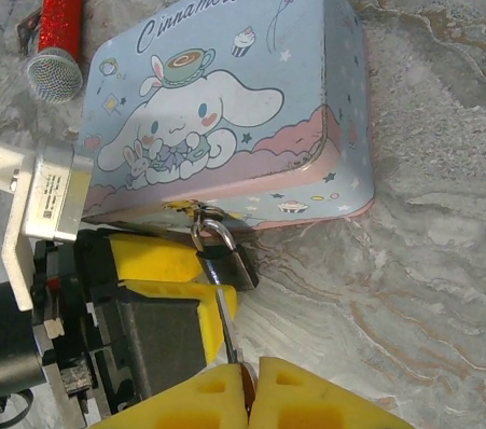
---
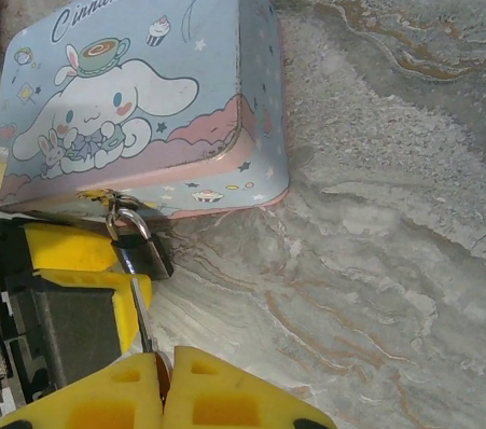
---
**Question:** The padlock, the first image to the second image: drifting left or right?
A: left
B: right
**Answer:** A: left

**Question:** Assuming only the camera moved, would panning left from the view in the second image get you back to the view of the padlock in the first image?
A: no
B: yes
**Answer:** B: yes

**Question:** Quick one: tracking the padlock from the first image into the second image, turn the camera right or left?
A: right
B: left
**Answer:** B: left

